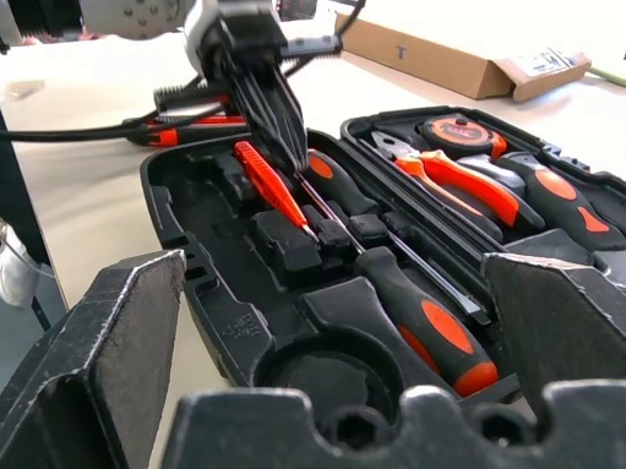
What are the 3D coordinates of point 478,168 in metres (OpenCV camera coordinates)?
(0.112, -0.045, 0.332)

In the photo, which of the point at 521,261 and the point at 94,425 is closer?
the point at 94,425

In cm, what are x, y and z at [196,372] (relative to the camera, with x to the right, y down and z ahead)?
(-5.4, 6.4, 21.9)

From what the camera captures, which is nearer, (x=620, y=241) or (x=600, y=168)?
(x=620, y=241)

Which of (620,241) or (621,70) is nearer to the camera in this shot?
(620,241)

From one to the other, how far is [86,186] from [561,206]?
30.8 cm

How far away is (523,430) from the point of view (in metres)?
0.050

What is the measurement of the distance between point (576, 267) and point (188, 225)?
0.234 m

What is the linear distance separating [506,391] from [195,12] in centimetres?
27.7

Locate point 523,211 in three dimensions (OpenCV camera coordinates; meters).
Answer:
(0.127, -0.014, 0.292)

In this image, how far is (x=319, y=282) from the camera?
0.251m

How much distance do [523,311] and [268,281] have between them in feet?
0.575

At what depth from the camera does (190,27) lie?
308 mm

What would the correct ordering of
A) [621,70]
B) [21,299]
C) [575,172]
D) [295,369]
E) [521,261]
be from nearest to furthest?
[521,261] < [295,369] < [575,172] < [621,70] < [21,299]

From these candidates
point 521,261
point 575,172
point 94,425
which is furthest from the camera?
point 575,172

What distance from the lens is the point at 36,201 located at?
317 millimetres

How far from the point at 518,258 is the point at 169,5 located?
1.079 ft

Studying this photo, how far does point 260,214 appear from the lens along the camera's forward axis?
27.2 cm

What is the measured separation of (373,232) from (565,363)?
189mm

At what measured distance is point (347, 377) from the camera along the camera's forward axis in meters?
0.193

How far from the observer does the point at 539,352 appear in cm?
8.1

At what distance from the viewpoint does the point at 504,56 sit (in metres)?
0.543

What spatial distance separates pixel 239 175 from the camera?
0.298 metres
